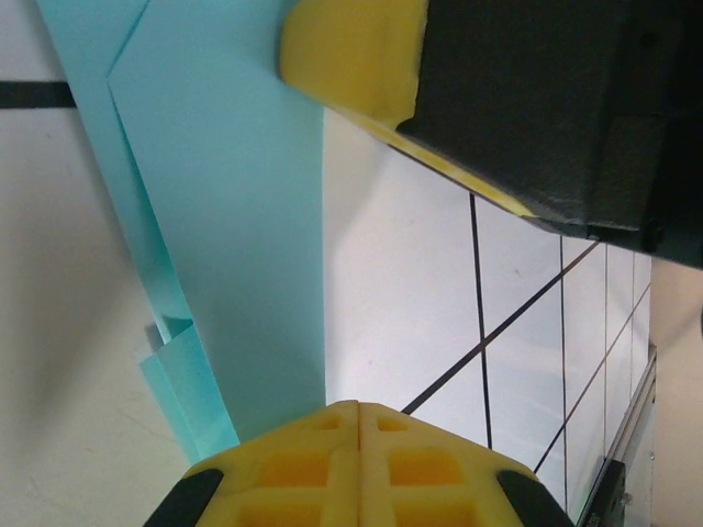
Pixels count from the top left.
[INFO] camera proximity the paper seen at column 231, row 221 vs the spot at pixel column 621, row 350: the paper seen at column 231, row 221
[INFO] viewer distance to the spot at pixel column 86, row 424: 7.4 centimeters
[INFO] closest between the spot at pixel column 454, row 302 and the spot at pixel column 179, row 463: the spot at pixel column 179, row 463
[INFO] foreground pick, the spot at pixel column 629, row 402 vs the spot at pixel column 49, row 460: the spot at pixel column 49, row 460
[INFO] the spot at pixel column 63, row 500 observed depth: 7.2 centimeters
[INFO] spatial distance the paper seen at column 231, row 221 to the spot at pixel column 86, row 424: 4.5 centimeters
